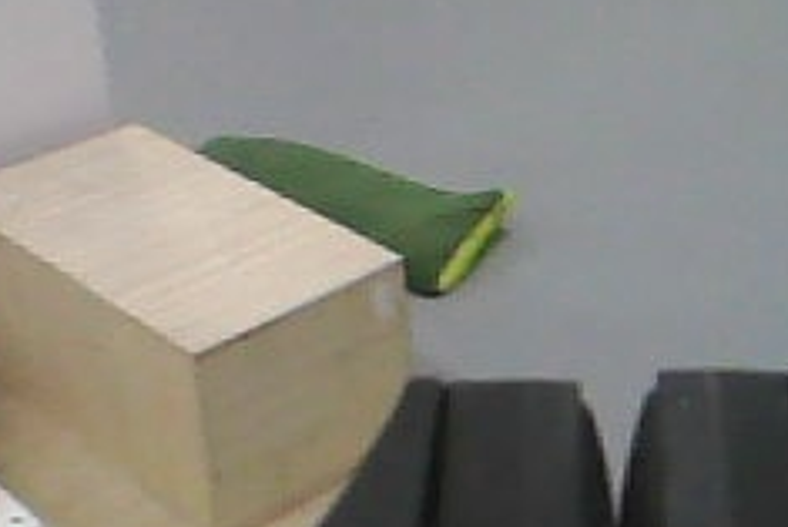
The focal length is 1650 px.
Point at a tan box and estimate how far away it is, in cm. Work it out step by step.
Location: (192, 317)
Edges: (78, 432), (252, 185)
Span in pixels = √((252 - 78)² + (432 - 185)²) = 302 px
True span ≈ 29.6 cm
Distance from the camera = focal length · true span / span in pixels = 1650 · 29.6 / 302 = 161.7 cm
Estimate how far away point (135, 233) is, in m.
1.665
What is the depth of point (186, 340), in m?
1.475
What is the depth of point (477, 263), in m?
2.081
